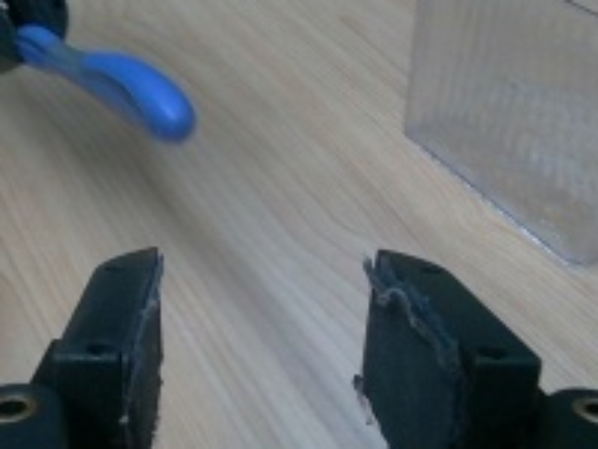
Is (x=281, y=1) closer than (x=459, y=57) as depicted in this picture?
No

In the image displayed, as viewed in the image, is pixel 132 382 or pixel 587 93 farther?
pixel 587 93

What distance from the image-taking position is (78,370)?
6.9cm

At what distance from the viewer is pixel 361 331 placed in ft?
0.722

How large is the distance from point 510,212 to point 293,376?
0.111 meters

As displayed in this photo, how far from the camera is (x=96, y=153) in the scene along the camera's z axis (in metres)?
0.287

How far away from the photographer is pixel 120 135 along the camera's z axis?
0.976ft

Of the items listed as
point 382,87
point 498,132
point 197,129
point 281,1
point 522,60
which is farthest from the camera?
point 281,1

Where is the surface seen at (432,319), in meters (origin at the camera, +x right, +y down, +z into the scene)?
(0.017, 0.012, 0.086)

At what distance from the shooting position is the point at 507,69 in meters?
0.236

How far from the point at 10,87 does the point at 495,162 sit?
238 millimetres

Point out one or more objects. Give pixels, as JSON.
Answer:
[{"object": "toothbrush", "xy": [123, 87]}]

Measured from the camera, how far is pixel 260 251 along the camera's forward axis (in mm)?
245

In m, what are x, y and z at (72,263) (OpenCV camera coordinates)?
(-0.086, 0.015, 0.237)

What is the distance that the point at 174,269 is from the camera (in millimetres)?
237

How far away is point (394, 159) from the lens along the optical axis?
0.288 meters

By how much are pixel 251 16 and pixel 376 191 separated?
0.535 ft

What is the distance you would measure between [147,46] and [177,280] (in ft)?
0.579
